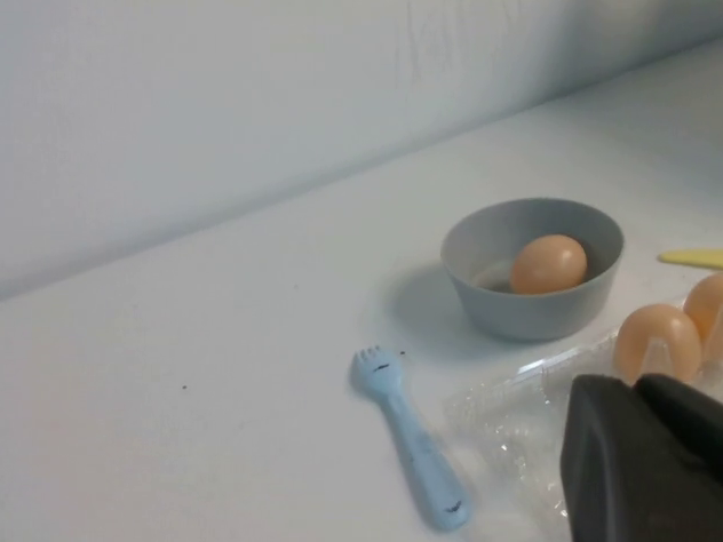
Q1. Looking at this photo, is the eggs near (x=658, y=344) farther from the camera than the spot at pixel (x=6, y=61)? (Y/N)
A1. N

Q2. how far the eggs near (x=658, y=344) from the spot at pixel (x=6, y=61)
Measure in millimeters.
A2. 538mm

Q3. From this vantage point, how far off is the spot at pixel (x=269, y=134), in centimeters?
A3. 70.6cm

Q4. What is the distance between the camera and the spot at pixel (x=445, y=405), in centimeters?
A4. 44.4cm

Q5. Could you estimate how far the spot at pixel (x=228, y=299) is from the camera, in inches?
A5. 23.9in

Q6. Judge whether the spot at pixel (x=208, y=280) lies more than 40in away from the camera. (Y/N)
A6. N

